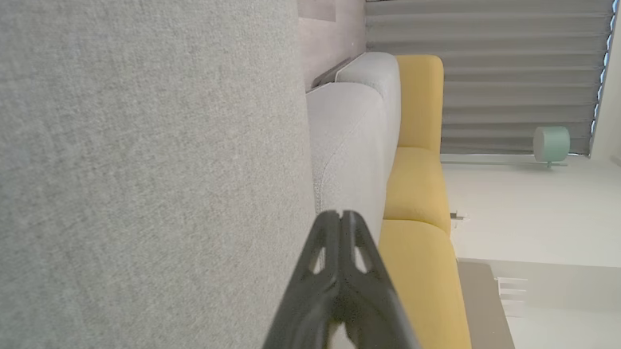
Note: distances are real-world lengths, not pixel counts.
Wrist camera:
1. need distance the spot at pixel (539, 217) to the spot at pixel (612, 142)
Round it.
1.7 meters
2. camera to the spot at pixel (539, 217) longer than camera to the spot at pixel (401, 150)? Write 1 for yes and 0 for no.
0
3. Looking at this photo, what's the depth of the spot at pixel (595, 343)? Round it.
1.7 meters
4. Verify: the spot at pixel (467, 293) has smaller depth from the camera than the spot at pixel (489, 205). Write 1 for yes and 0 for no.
1
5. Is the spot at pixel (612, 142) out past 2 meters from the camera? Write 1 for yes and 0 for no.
1
